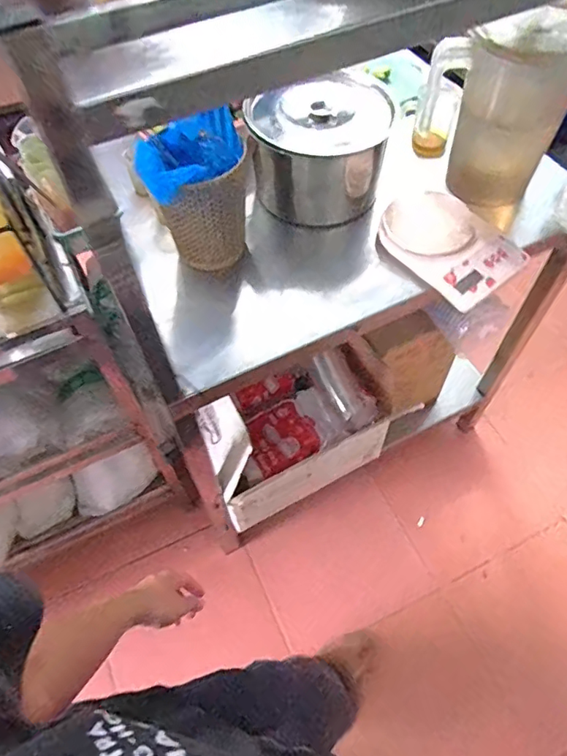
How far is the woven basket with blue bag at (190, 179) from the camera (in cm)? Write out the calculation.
Opposite edges: (205, 111), (205, 272)
Physical span ~ 22.8 cm
Apparent span = 272 - 111 = 161 px
Focal length ~ 520 px
Distance from the camera = focal length * physical span / apparent span = 520 * 22.8 / 161 = 73.6 cm
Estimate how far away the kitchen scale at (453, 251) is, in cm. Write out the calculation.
Opposite edges: (392, 201), (498, 287)
Physical span ~ 21.3 cm
Apparent span = sqrt((498 - 392)**2 + (287 - 201)**2) = 136 px
Distance from the camera = focal length * physical span / apparent span = 520 * 21.3 / 136 = 81.4 cm
